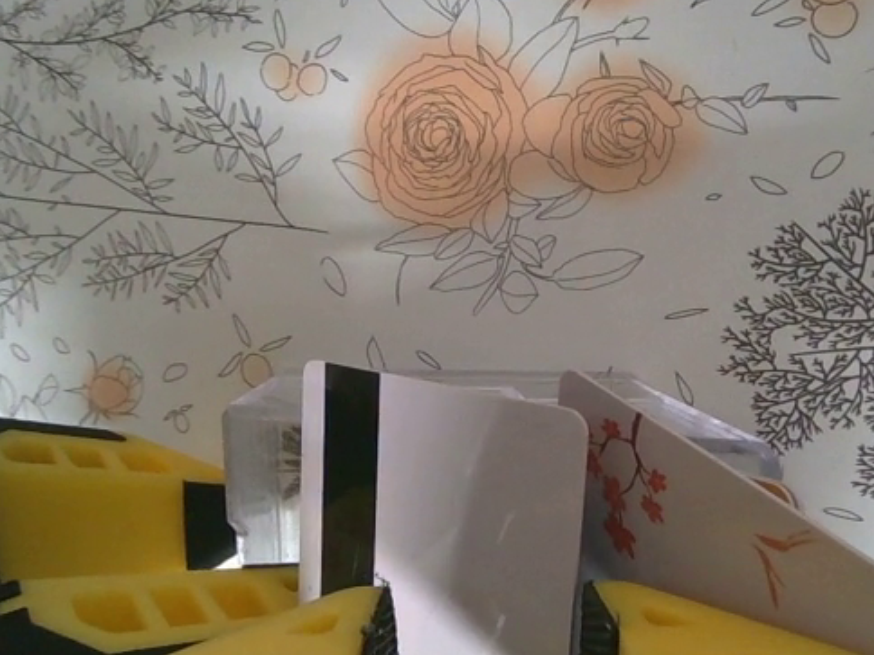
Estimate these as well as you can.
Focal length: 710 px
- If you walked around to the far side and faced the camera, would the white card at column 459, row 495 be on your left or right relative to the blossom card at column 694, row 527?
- right
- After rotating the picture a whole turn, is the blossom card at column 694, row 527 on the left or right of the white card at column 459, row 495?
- right
